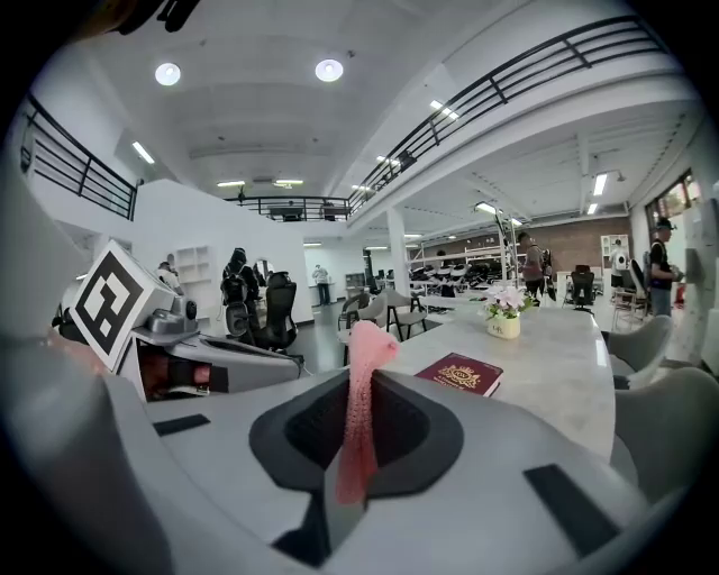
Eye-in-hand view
The spot at pixel x=360, y=212 has a depth from the camera of 4.5 m.
The distance of the spot at pixel x=394, y=135 from the spot at pixel x=212, y=206 is about 4.5 m.
The spot at pixel x=318, y=273 and the spot at pixel x=400, y=157 differ in depth, and the closer of them is the spot at pixel x=400, y=157.
As the crow flies, the spot at pixel x=402, y=190 to the spot at pixel x=260, y=263 is 3.2 m.
